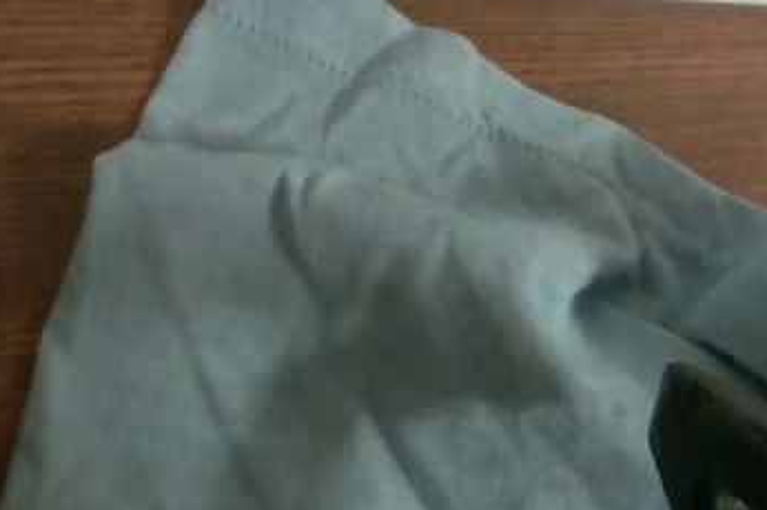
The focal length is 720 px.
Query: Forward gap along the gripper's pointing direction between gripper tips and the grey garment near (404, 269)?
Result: For the fingertips to be even with the grey garment near (404, 269), the arm must advance 3.7 cm.
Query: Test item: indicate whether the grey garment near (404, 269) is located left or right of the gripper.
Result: To bring the tool in line with the grey garment near (404, 269), nudge it right.
